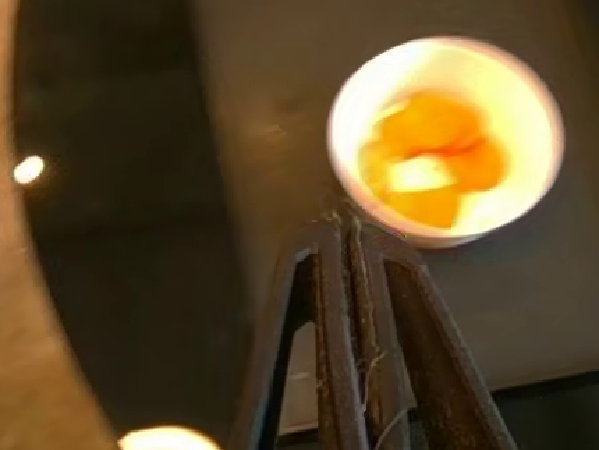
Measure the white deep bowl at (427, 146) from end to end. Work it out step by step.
Real span ≈ 12.6 cm
Edges: (343, 187), (548, 89)
Apparent span = √((548 - 343)² + (187 - 89)²) = 227 px
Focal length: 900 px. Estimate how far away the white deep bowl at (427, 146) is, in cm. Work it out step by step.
Distance = focal length × real span / apparent span = 900 × 12.6 / 227 = 50.0 cm
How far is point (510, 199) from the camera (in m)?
0.496
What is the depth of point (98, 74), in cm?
56.2
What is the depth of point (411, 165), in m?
0.521
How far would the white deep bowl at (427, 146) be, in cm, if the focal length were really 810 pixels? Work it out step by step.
Distance = focal length × real span / apparent span = 810 × 12.6 / 227 = 45.0 cm
